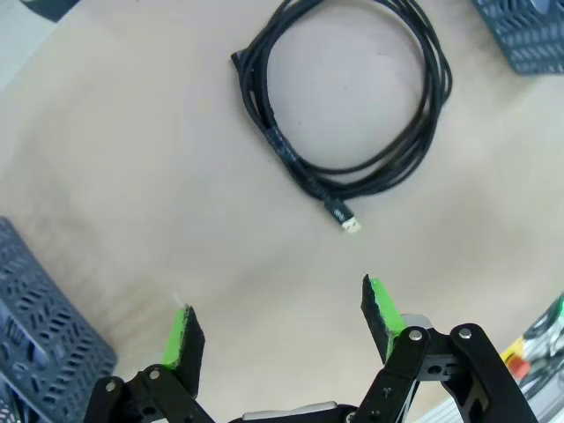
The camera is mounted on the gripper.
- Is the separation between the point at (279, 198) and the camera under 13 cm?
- nope
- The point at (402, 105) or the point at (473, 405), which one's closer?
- the point at (473, 405)
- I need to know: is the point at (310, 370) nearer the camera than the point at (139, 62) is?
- nope
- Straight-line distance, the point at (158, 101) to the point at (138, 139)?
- 3.3 cm
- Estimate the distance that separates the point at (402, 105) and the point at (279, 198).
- 12.8 cm
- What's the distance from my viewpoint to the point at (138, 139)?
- 22.8 cm
